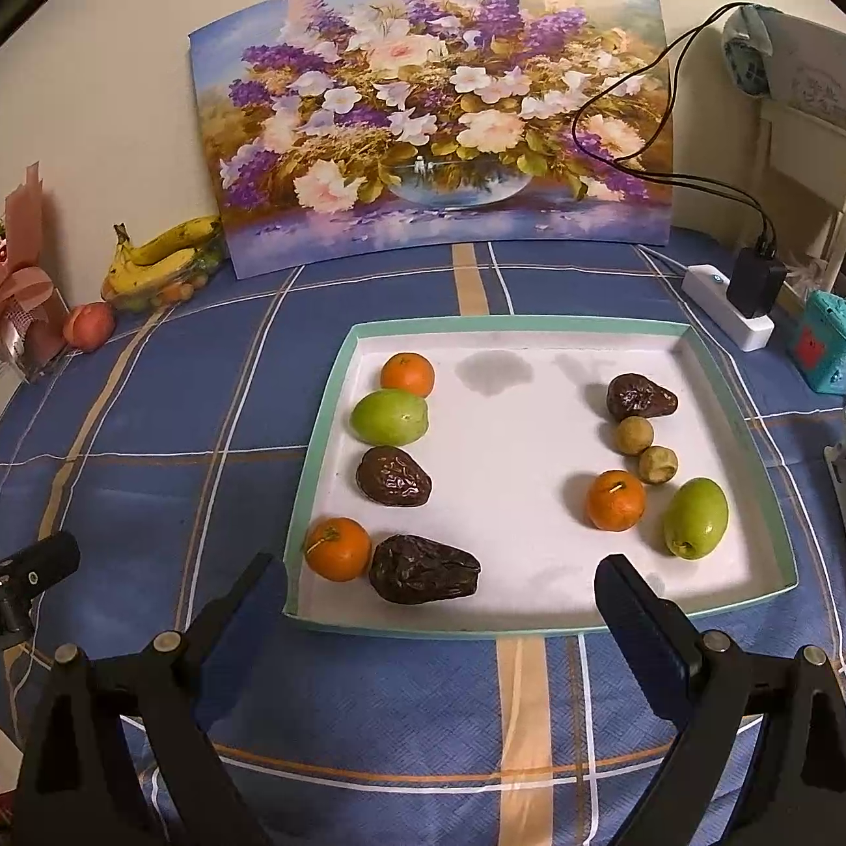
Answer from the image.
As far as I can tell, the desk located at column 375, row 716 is 6.6 inches from the camera.
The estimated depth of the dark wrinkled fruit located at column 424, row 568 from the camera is 7.4 inches.
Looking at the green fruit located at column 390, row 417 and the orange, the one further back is the green fruit.
